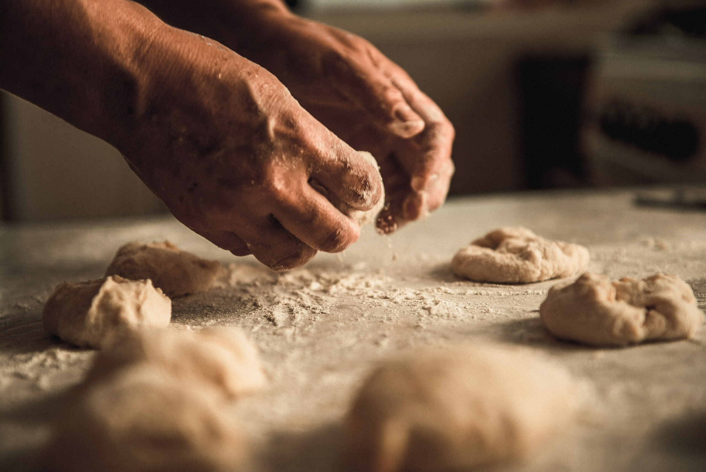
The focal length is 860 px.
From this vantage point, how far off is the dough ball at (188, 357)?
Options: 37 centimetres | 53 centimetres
37 centimetres

